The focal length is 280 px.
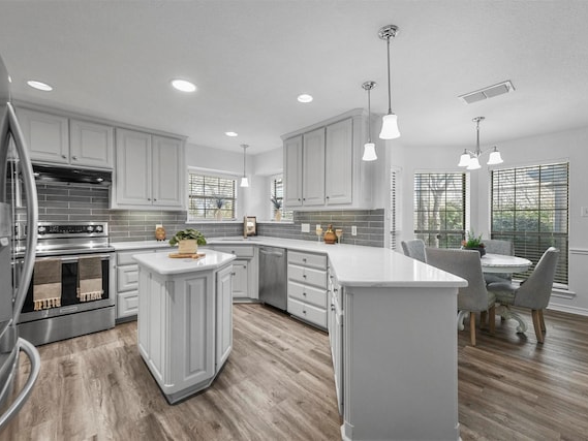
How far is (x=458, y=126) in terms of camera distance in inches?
138

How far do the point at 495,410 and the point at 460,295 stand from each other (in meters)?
1.10

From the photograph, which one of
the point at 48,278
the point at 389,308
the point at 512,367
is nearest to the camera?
the point at 389,308

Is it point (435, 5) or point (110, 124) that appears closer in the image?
point (435, 5)

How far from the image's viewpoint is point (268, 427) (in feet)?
5.48

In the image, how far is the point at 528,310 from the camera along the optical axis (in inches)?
145

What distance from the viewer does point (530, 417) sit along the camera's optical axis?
1689 mm

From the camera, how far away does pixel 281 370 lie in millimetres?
2269

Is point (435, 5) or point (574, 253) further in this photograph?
point (574, 253)

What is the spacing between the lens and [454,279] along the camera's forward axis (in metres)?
1.48

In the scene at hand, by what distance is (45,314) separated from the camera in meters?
2.85

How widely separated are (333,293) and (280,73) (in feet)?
5.92

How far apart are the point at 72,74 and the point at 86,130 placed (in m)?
1.12

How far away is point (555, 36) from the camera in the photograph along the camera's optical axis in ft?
5.71

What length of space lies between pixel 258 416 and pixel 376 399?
2.47 feet

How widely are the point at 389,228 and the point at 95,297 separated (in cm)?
331

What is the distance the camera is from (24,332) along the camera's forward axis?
2754 mm

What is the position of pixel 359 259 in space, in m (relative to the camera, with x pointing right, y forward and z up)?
(0.53, 2.29, -0.32)

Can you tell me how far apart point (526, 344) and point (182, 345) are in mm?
3106

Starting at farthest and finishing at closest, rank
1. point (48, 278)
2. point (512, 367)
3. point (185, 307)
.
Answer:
1. point (48, 278)
2. point (512, 367)
3. point (185, 307)

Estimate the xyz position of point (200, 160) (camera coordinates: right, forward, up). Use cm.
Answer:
(-149, 464, 97)

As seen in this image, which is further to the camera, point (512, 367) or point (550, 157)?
point (550, 157)

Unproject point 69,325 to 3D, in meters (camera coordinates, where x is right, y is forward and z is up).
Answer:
(-2.26, 2.96, -1.06)
